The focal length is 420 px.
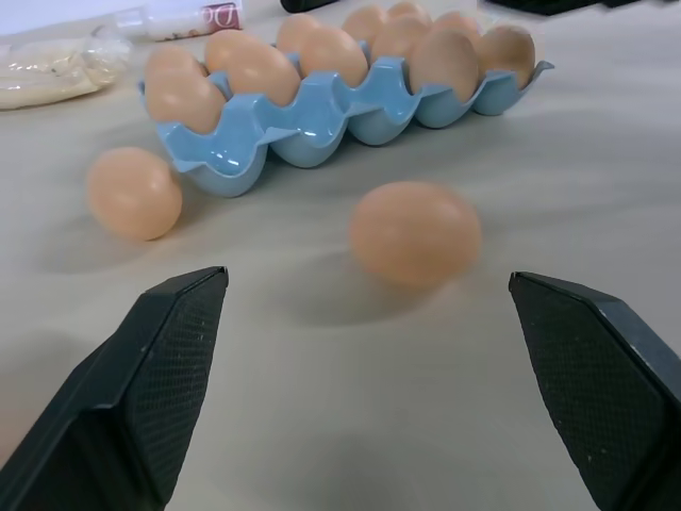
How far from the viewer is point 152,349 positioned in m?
0.063

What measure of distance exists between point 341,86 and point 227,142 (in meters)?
0.072

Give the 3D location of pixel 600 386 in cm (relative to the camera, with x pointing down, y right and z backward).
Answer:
(2.2, 4.3, -6.9)

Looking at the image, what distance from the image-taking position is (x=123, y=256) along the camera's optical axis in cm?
21.2

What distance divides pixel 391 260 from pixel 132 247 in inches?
5.59

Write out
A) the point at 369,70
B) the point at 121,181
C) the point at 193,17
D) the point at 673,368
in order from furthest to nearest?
1. the point at 193,17
2. the point at 369,70
3. the point at 121,181
4. the point at 673,368

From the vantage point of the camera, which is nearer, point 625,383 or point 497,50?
point 625,383

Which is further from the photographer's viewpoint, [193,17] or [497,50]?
[193,17]

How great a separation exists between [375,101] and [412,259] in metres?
0.132

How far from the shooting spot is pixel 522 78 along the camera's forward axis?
10.06 inches

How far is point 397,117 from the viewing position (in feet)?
0.803

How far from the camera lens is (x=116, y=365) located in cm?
6.0

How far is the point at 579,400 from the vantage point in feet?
0.246

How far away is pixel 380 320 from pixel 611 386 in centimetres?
10.2

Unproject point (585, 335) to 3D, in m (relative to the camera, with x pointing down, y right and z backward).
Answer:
(0.014, 0.043, -0.073)

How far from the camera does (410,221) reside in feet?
0.486

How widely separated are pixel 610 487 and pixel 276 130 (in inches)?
8.15

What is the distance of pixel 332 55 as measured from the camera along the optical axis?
0.253 metres

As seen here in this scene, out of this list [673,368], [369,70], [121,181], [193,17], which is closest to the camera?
[673,368]

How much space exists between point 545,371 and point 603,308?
2.1 cm

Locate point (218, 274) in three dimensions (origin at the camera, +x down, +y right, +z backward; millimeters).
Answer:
(4, -29, -100)

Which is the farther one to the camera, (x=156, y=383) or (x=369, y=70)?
(x=369, y=70)

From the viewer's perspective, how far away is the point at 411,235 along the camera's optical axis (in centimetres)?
14.7
